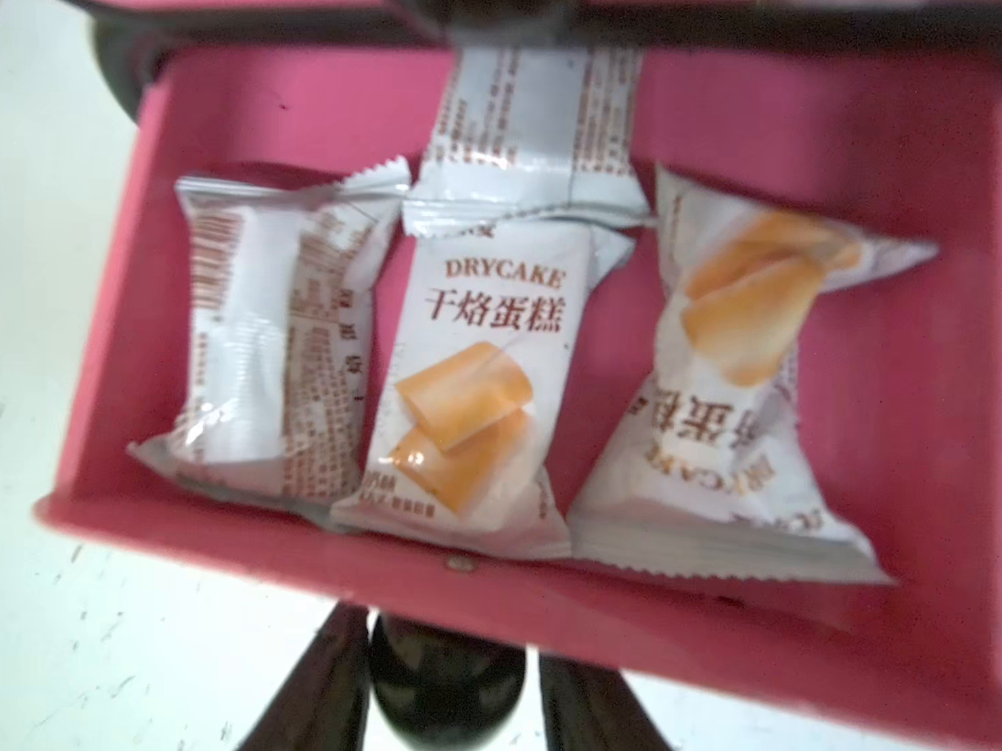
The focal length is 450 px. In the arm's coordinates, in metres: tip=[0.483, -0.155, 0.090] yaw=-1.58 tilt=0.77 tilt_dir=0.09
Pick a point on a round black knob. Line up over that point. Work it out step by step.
Round black knob: at (441, 706)
Where the gripper would land: (455, 621)
Offset right in the picture ~ 0.000 m
Offset up in the picture ~ -0.007 m
Picture right, in the arm's axes = (cos(yaw), sin(yaw)) = (cos(-1.58), sin(-1.58)) = (-0.009, -1.000)
Picture up, in the arm's axes = (-sin(yaw), cos(yaw)) = (1.000, -0.009)
Move = offset right * picture right + offset up * picture up = 0.000 * (-0.009, -1.000) + (-0.007) * (1.000, -0.009) = (-0.007, 0.000) m
Target = tip + move = (0.483, -0.155) + (-0.007, 0.000) = (0.476, -0.155) m
Distance to move = sqrt((-0.007)**2 + 0.000**2) = 0.007 m
Lined up before moving (within 0.02 m)? 0.007 < 0.02, so yes
